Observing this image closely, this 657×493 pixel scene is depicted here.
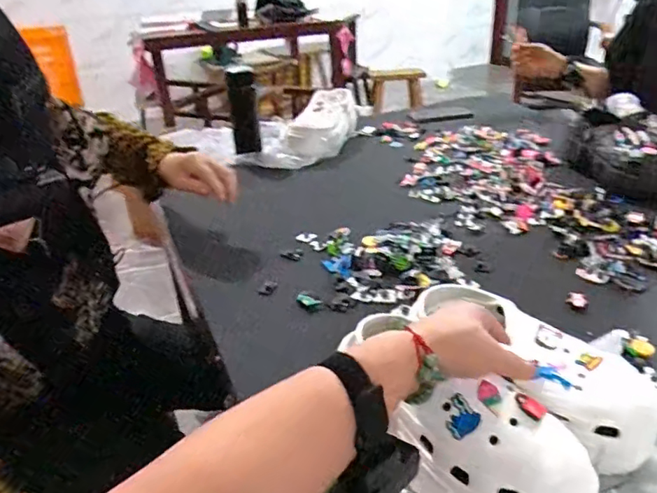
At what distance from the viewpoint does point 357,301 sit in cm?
71.1

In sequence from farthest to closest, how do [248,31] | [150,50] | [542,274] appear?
[248,31]
[150,50]
[542,274]

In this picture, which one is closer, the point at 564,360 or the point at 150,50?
the point at 564,360

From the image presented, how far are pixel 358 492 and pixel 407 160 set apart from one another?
2.831 feet

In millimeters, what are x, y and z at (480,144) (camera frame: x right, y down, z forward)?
(332, -223, 1180)

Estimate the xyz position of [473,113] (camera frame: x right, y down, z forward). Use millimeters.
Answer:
(379, -346, 1411)

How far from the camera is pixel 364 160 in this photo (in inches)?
45.87

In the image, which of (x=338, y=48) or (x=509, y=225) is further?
(x=338, y=48)

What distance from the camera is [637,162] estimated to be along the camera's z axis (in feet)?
3.01

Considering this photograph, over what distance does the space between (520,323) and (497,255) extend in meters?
0.28

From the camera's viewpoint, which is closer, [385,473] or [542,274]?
[385,473]

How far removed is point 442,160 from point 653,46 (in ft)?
2.11

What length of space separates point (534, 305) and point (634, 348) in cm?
12.2

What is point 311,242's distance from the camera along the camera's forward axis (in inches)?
33.40

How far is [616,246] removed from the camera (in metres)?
0.79

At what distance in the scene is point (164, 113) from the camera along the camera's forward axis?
253.1 cm

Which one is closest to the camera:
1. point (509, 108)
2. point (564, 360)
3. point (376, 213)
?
point (564, 360)

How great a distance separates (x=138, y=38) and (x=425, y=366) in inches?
83.37

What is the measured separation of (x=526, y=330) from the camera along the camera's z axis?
527 millimetres

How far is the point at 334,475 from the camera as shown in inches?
13.41

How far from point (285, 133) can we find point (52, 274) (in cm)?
68.2

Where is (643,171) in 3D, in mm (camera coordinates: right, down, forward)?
(533, -128, 911)

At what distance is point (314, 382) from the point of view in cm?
33.3
